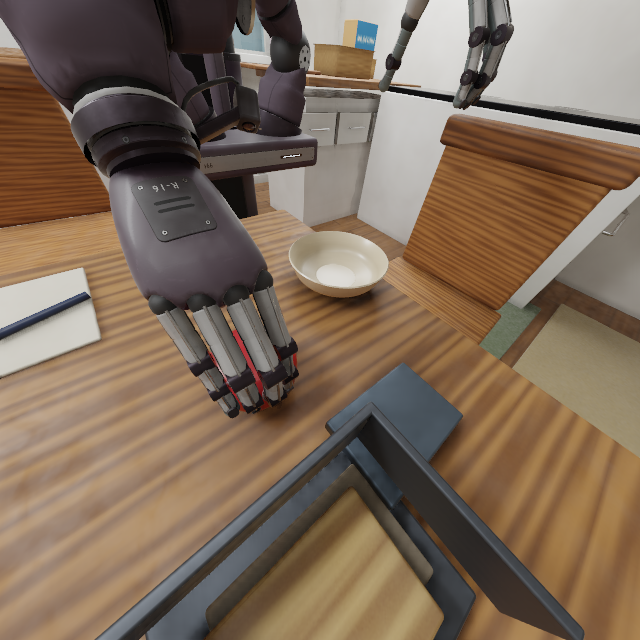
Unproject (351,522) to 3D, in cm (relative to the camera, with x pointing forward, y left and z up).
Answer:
(17.8, -2.4, -15.6)

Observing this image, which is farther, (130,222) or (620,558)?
(620,558)

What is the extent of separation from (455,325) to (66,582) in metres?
0.858

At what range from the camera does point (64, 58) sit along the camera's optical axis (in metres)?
0.112

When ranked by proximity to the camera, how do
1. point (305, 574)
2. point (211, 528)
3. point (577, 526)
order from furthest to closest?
point (577, 526), point (211, 528), point (305, 574)

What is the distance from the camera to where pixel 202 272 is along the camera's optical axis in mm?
134

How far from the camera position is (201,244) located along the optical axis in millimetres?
137

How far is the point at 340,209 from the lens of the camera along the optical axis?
7.163 ft

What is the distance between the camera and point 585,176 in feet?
1.685

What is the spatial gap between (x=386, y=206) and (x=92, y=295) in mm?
2081

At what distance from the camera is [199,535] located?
0.639ft

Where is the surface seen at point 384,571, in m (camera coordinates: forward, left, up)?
(0.162, -0.045, -0.176)

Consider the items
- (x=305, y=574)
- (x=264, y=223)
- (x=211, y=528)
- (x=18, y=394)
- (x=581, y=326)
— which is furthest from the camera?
(x=581, y=326)

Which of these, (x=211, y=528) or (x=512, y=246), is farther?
(x=512, y=246)

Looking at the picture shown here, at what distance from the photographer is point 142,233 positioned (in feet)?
0.423

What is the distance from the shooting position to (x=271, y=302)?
0.162 m

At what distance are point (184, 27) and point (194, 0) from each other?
14 mm

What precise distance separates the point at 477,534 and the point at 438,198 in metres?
0.870

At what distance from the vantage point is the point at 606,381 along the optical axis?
1.188 meters

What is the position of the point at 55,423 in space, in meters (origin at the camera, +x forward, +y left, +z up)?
(0.242, 0.277, -0.109)

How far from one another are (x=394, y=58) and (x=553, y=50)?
6.858 feet

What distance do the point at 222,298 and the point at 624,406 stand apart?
1838 millimetres

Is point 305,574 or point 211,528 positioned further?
point 211,528
